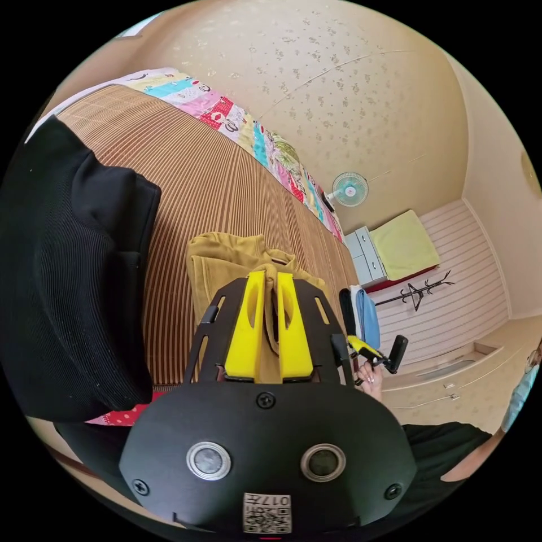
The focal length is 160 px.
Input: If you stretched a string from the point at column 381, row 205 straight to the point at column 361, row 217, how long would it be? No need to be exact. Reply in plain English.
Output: Around 13 inches.
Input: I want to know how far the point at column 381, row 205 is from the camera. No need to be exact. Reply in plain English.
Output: Roughly 68 inches.
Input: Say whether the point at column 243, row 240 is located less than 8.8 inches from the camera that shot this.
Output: No.
